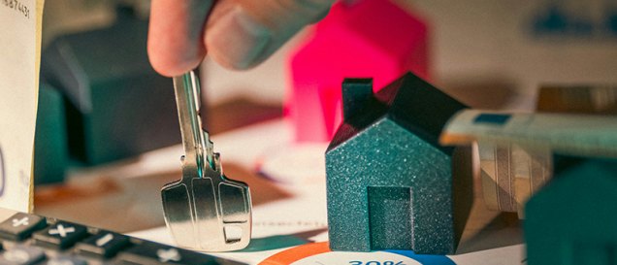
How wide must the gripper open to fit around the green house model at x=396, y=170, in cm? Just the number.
3.9
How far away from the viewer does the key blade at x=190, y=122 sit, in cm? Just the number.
38.0
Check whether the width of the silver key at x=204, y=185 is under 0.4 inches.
no
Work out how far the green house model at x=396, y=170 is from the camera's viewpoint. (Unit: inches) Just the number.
14.2
